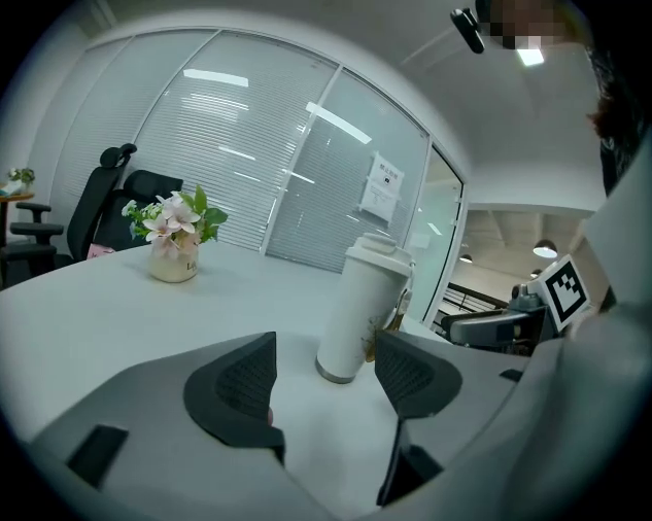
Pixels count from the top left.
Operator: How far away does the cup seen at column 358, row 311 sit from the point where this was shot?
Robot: 170 mm.
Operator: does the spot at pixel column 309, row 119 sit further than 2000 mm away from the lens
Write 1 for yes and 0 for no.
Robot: 0
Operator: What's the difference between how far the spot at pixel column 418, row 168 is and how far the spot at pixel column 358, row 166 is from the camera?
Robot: 212 mm.
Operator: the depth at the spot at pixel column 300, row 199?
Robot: 940 mm.
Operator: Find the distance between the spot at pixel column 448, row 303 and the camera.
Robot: 2030 mm.
